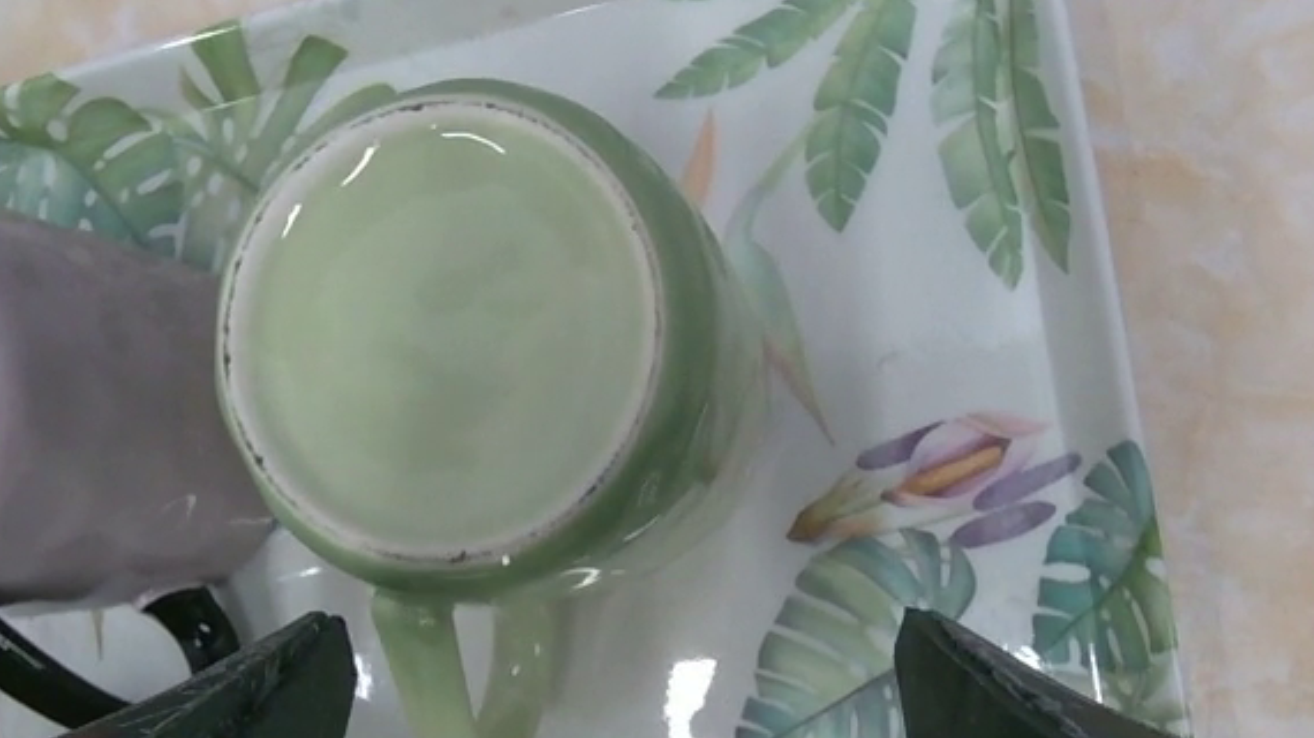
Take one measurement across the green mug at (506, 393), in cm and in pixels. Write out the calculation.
Physical size ≈ 7.9 cm
Endpoints: (291, 531), (720, 258)
Size in pixels = √((720 - 291)² + (531 - 258)²) = 508 px
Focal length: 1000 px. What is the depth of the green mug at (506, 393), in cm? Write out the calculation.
Depth = focal length × physical size / size in pixels = 1000 × 7.9 / 508 = 15.6 cm
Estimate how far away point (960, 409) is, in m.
0.220
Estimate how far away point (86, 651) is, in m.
0.265
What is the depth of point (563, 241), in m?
0.145
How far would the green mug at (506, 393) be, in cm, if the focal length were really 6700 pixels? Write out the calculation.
Depth = focal length × physical size / size in pixels = 6700 × 7.9 / 508 = 104.2 cm
